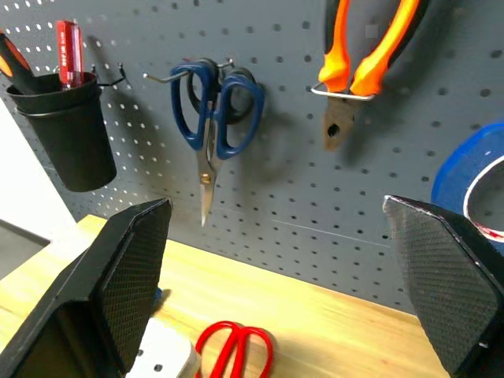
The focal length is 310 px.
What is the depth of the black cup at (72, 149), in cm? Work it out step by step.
Actual size ≈ 12.8 cm
Opposite edges: (48, 74), (86, 191)
Size in pixels = √((86 - 48)² + (191 - 74)²) = 123 px
Depth = focal length · actual size / size in pixels = 310 · 12.8 / 123 = 32.3 cm
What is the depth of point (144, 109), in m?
0.367
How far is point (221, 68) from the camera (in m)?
0.281
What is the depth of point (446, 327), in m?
0.072
